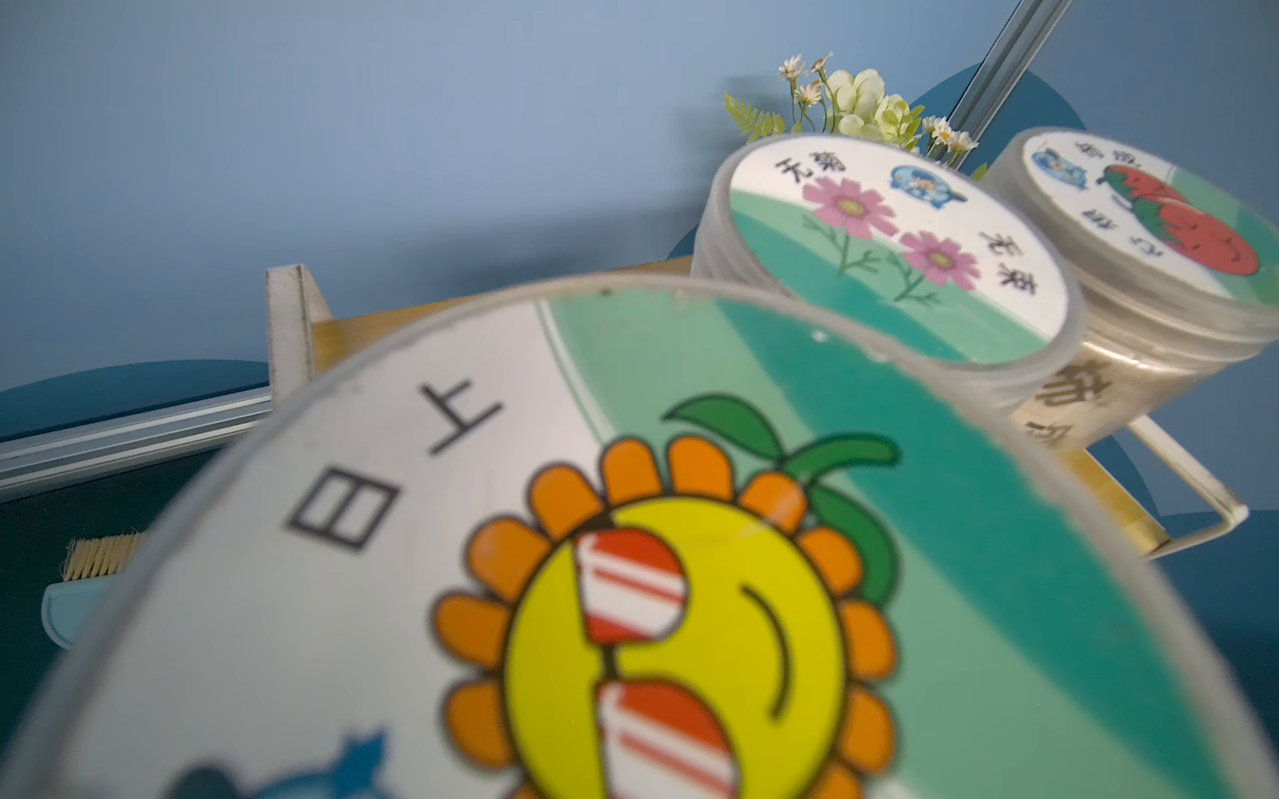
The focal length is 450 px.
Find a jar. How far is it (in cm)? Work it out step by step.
Location: (1130, 214)
Edges: (1122, 143), (1156, 407)
Span in the image = sqrt((1156 - 1122)**2 + (407 - 143)**2) = 266 px
Physical span ~ 8.1 cm
Depth = focal length * physical span / span in the image = 450 * 8.1 / 266 = 13.7 cm
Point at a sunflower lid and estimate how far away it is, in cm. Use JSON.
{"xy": [579, 556], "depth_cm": 6.7}
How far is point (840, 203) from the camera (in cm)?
11.0
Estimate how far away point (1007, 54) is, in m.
0.505
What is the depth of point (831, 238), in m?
0.103
